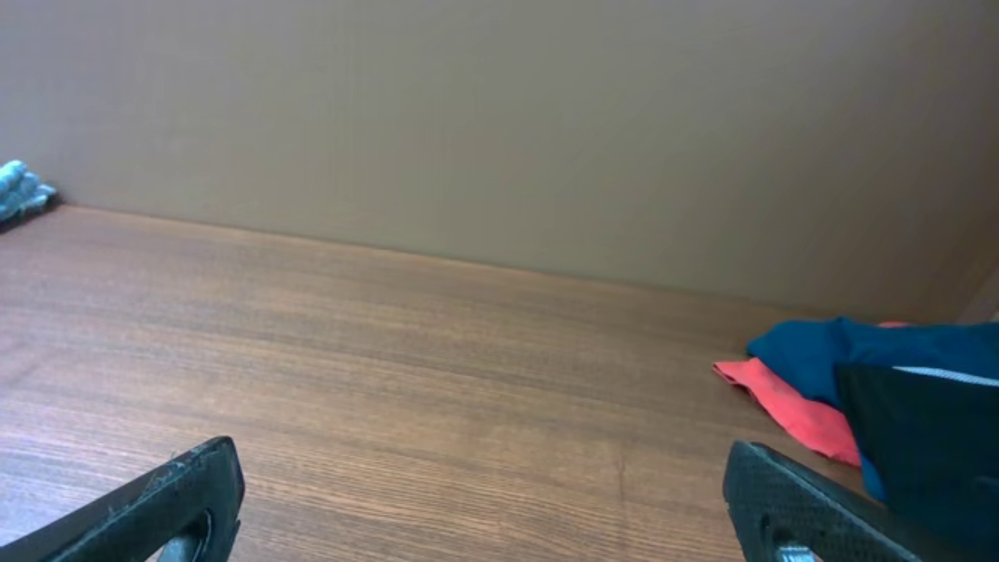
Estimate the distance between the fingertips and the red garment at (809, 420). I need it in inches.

~15.8 inches.

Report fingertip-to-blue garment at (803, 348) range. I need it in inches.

~17.5 inches.

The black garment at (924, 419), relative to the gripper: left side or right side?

Right.

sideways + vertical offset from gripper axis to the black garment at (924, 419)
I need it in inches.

11.6 inches to the right; 6.3 inches down.

